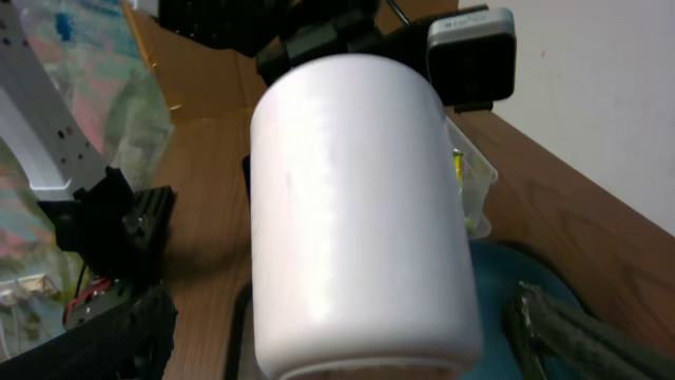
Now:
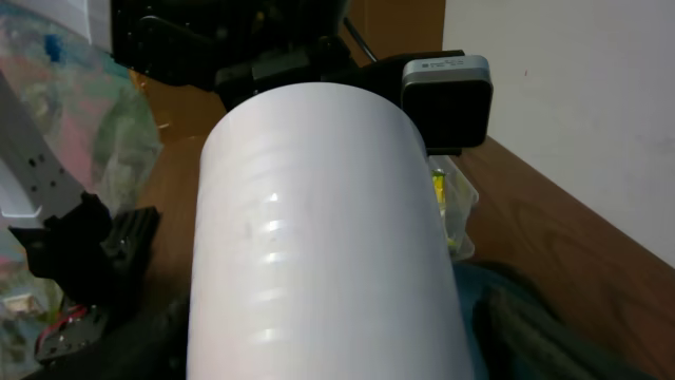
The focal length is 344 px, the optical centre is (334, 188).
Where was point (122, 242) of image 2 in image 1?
[140, 219]
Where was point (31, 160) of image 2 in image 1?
[59, 132]
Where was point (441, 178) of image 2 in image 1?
[458, 158]
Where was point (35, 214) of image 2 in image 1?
[64, 186]
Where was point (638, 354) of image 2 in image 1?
[656, 329]
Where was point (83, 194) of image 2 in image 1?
[107, 168]
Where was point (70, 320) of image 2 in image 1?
[94, 293]
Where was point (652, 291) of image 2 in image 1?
[669, 270]
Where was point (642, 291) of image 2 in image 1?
[660, 270]
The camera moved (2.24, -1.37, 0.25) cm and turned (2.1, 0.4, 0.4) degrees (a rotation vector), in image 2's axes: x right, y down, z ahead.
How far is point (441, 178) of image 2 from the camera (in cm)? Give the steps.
Same point in image 1: (458, 158)
Lens distortion: small
With the camera's turn undone = (458, 158) rotated by (-2.1, -0.4, -0.4) degrees = (455, 170)
Shift in x = 455 - 441 = 14 px
Pixels from centre = 455 - 334 = 121 px
Depth = (focal length * move right - pixels from centre * move ahead) / shift = (344 * 2.24 - 121 * 0.25) / 14 = (770.56 - 30.25) / 14 = 740.31 / 14 = 52.9 cm
